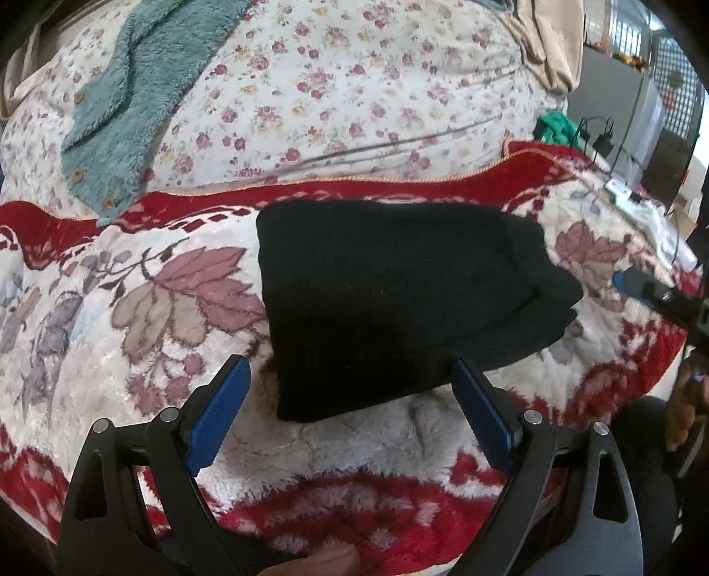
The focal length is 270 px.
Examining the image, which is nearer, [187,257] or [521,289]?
[521,289]

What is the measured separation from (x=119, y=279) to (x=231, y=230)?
0.455ft

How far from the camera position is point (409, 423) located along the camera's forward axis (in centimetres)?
15.4

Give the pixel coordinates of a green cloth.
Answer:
(554, 126)

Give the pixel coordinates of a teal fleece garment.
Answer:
(120,102)

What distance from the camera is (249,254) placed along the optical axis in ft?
0.806

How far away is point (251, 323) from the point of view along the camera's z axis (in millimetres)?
188

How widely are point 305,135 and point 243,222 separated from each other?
0.211m

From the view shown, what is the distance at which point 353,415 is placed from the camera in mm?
155

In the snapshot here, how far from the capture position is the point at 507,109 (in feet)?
1.512

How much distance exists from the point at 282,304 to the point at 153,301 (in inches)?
5.33

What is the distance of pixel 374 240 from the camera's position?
0.593ft

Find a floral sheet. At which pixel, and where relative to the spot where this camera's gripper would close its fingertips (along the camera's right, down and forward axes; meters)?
[355,89], offset (0.007, -0.401, 0.270)

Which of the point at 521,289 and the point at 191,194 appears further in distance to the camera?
the point at 191,194

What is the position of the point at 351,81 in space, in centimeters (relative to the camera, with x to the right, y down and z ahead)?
(0.1, -38.5, 39.7)

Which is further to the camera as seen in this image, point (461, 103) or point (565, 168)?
point (461, 103)

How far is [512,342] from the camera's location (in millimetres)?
149

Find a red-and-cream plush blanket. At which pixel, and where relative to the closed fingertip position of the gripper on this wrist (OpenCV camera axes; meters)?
(133, 310), offset (-0.187, -0.017, 0.049)

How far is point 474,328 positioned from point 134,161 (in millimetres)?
512

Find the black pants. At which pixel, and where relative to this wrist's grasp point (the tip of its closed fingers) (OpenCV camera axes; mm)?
[399,301], offset (28, -28, 26)

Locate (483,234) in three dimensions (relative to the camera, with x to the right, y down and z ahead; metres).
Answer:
(0.103, -0.043, 0.192)

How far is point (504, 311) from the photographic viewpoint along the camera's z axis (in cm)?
16.0
